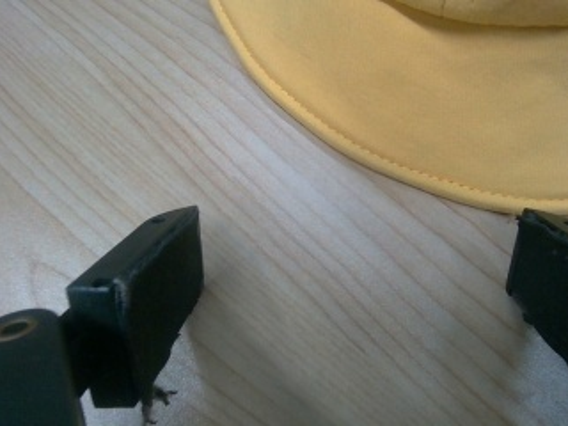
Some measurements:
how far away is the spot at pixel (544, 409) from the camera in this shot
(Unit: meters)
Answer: Somewhere near 0.083 m.
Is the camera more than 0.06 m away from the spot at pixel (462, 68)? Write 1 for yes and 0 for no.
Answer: 1
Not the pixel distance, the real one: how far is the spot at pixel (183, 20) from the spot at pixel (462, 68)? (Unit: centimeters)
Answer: roughly 11.2 cm
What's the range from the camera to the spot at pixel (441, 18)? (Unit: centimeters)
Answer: The camera is 9.3 cm from the spot at pixel (441, 18).
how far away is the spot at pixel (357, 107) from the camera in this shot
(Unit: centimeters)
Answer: Maybe 11.3 cm.
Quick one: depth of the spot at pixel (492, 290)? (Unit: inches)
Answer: Its depth is about 3.8 in.
